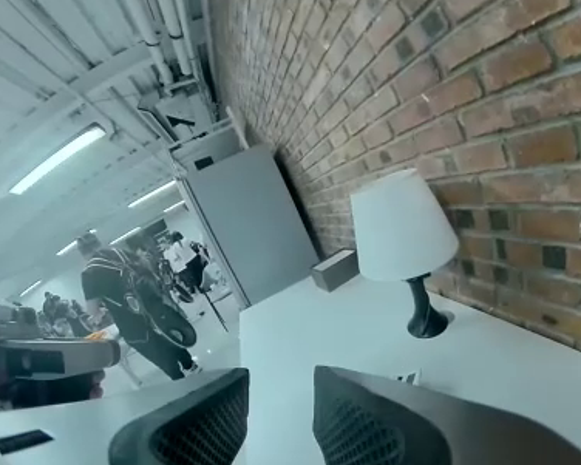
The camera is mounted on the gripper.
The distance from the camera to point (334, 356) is 0.6 metres.
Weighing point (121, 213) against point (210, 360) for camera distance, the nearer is point (210, 360).
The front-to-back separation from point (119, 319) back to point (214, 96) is 0.9 metres.
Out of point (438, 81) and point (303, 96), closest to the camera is point (438, 81).
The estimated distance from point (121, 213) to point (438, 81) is 4.6 metres.
